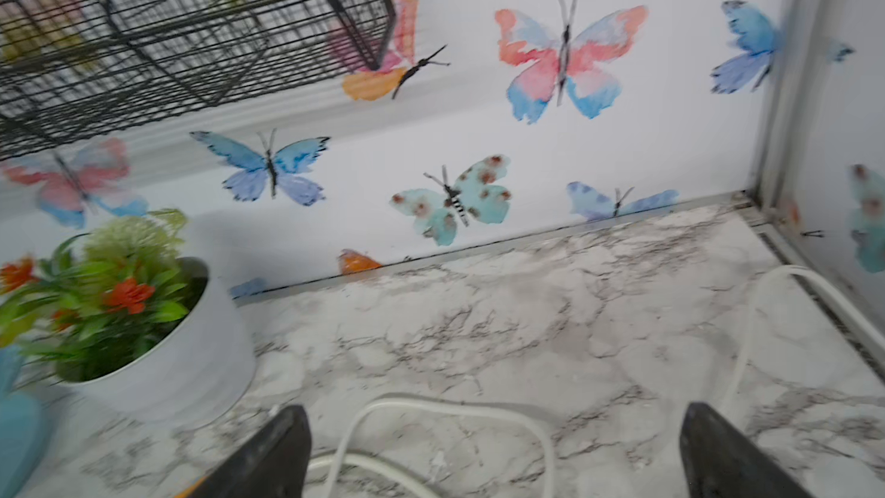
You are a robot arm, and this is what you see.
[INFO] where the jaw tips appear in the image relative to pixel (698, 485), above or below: above
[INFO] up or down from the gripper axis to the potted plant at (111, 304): down
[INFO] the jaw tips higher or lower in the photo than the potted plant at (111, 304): lower
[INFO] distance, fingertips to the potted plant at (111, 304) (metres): 0.359
